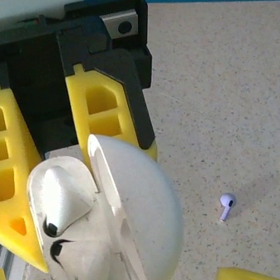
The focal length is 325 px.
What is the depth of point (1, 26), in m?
0.137
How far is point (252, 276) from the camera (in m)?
0.082
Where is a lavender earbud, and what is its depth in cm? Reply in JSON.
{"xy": [226, 204], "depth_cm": 34.5}
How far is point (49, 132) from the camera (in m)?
0.161
